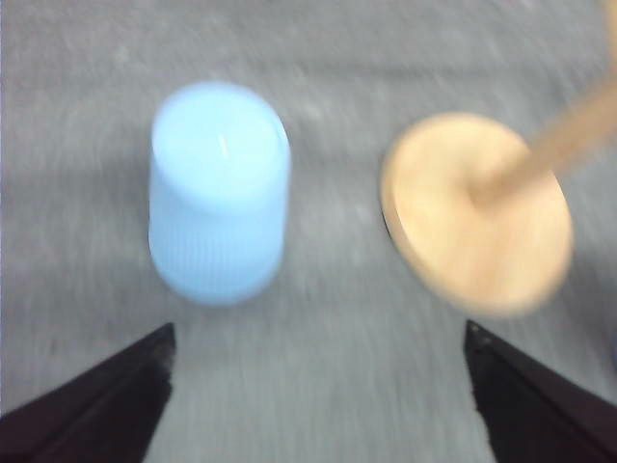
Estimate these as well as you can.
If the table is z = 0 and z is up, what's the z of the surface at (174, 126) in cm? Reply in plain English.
It's 11.1 cm up.

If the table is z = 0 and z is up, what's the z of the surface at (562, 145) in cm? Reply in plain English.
It's 10.2 cm up.

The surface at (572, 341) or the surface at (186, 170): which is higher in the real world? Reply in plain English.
The surface at (186, 170) is higher.

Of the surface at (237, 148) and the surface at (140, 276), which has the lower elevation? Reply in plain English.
It's the surface at (140, 276).

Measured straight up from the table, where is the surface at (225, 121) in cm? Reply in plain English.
It's 11.1 cm up.

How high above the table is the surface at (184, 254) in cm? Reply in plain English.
It's 4.8 cm up.

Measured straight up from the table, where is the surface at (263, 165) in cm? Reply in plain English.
It's 11.0 cm up.

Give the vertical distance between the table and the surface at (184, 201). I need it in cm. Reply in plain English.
It's 9.8 cm up.

